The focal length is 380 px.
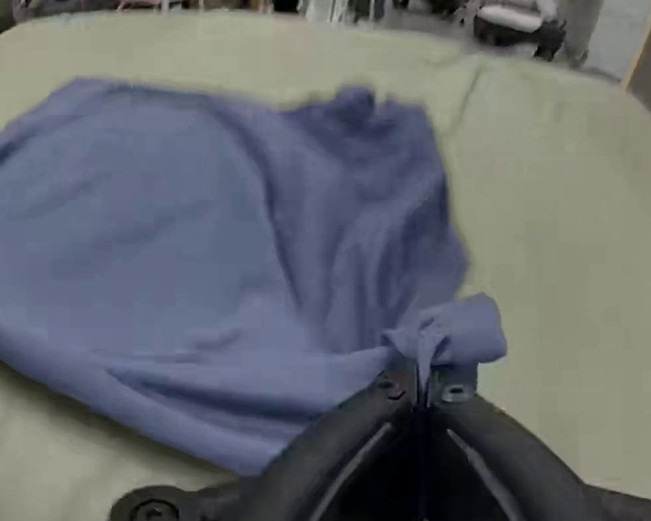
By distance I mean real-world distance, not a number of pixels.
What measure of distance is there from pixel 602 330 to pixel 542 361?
0.249 feet

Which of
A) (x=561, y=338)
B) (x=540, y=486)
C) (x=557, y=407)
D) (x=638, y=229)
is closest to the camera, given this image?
(x=540, y=486)

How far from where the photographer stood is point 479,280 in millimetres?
304

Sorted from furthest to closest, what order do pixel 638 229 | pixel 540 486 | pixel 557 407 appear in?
pixel 638 229 > pixel 557 407 > pixel 540 486

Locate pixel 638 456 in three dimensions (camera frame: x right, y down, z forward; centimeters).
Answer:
(21.0, 15.8, 18.9)

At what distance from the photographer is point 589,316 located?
0.901 feet

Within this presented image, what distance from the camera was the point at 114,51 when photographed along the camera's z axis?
0.638 metres

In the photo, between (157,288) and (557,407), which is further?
(157,288)

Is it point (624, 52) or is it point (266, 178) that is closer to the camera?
point (266, 178)

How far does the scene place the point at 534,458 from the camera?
0.063 m

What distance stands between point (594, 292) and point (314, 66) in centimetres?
55.8

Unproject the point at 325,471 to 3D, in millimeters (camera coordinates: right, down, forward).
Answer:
(-2, 44, 73)

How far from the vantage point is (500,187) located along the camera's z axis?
394mm

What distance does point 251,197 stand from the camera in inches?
13.34

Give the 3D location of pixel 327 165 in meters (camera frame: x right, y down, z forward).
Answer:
(0.000, -0.092, 0.362)

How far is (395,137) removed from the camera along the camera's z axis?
1.312 ft

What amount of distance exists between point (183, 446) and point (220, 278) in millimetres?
140

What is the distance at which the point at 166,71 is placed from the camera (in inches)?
22.20

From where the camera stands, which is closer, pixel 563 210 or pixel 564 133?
pixel 563 210

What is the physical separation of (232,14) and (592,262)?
0.968 meters

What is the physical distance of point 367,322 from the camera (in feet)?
0.869

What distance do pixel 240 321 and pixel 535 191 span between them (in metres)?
0.356

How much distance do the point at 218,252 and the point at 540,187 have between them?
0.367 metres
